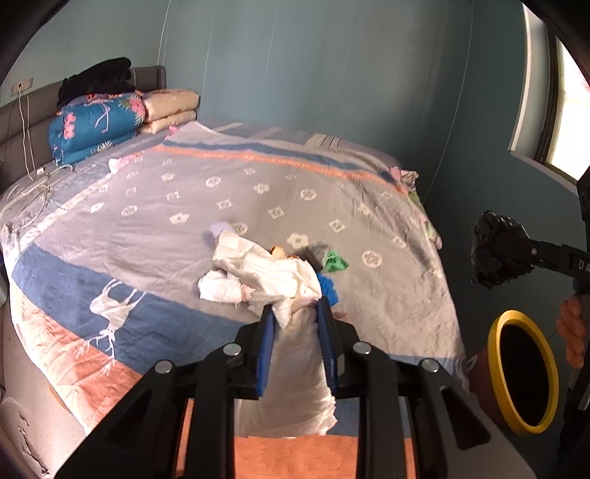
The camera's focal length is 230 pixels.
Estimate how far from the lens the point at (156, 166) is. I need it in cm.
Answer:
64.7 cm or so.
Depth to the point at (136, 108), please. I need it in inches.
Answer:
Approximately 37.6 in.
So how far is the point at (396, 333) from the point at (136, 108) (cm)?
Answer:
roughly 167.9 cm
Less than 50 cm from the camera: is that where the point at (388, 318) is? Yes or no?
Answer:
Yes
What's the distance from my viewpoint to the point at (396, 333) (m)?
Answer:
Roughly 0.314 m from the viewpoint.
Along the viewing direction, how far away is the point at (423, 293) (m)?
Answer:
It's about 0.394 m away.
